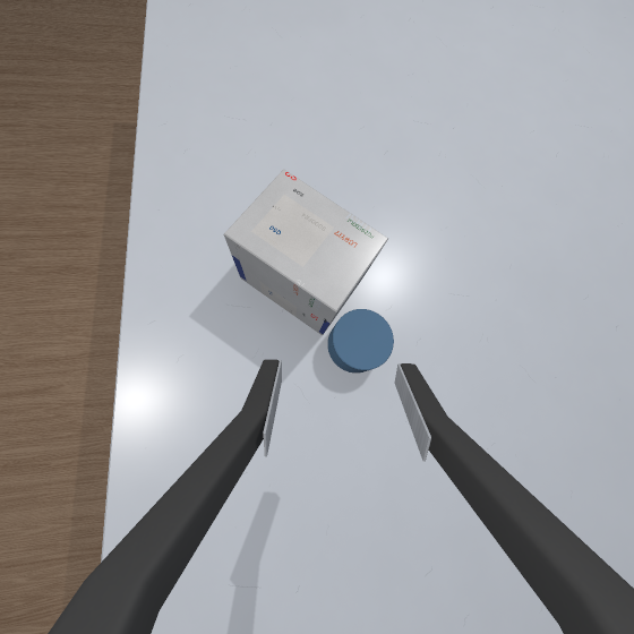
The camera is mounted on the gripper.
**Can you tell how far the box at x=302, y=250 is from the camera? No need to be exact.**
approx. 19 centimeters

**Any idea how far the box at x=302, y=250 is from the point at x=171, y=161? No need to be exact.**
approx. 19 centimeters

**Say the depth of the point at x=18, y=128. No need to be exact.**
approx. 97 centimeters

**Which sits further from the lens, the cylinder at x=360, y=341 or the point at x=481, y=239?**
the point at x=481, y=239

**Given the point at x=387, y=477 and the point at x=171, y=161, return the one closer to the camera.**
the point at x=387, y=477

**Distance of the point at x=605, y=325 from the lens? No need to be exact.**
approx. 28 centimeters

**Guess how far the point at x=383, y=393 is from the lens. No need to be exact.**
approx. 24 centimeters

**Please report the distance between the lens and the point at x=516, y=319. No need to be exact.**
approx. 27 centimeters

